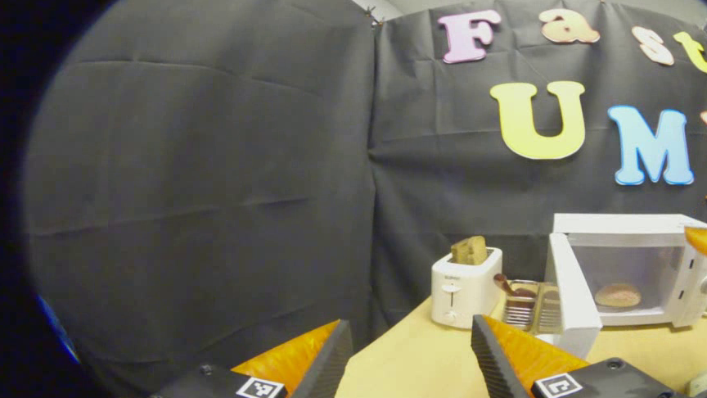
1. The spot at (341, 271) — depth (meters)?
about 0.876 meters
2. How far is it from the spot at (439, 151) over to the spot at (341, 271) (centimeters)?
about 60.1 centimeters
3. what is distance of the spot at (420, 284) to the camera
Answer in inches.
about 37.2 inches
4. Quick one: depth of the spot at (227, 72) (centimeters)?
about 62.7 centimeters
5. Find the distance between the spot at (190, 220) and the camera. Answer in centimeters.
about 55.9 centimeters
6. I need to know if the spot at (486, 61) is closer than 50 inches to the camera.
yes
